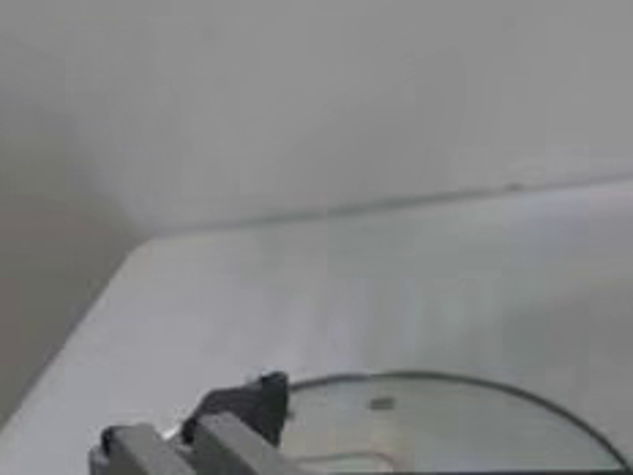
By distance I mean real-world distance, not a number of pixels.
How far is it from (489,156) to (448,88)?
0.067m

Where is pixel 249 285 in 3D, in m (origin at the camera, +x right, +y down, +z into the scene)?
(-0.046, 0.033, 0.664)

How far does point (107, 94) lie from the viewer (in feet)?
2.426

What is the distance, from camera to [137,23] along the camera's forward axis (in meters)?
0.713

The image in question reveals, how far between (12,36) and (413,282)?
0.375m

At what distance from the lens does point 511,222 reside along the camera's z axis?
0.681m

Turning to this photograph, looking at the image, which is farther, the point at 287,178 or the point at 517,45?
the point at 287,178

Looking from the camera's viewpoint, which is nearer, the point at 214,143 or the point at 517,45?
the point at 517,45

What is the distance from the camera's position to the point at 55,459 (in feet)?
1.678

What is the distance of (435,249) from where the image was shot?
2.166ft

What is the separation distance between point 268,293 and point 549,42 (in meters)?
0.290

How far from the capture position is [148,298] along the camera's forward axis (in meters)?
0.672

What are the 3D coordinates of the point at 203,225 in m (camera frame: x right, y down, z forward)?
(-0.093, -0.012, 0.778)

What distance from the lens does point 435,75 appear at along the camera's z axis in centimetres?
70.2

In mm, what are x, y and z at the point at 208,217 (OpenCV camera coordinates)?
(-88, -19, 775)

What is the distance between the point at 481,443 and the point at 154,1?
0.438 metres

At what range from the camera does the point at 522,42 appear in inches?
26.89

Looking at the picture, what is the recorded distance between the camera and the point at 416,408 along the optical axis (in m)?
0.478

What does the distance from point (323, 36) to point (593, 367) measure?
1.132ft

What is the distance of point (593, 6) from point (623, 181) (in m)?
0.144
